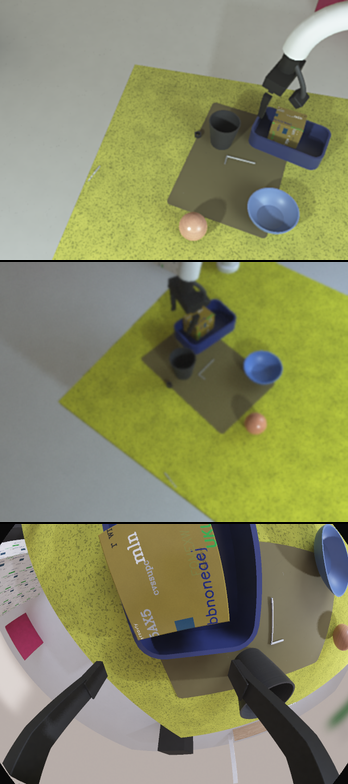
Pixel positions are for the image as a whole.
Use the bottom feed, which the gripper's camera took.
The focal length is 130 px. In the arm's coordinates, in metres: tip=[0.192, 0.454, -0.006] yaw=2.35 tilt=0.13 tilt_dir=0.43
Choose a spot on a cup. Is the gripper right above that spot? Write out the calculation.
Cup: at (265, 677)
Spot straight below the gripper: (172, 624)
Offset right in the image ≈ 0.113 m
Offset up in the image ≈ -0.030 m
Image right, in the arm's axes = (cos(yaw), sin(yaw)) = (cos(2.35), sin(2.35)) = (-0.703, 0.711)
Image up, in the arm's axes = (-sin(yaw), cos(yaw)) = (-0.711, -0.703)
Move = offset right × image right + offset up × image up = 0.113 × (-0.703, 0.711) + (-0.030) × (-0.711, -0.703) = (-0.058, 0.101) m
New position = tip + move = (0.192, 0.454) + (-0.058, 0.101) = (0.134, 0.555) m
Length of the move = √((-0.058)² + 0.101²) = 0.116 m
Lined up (within 0.02 m)? 0.116 ≥ 0.02, so no
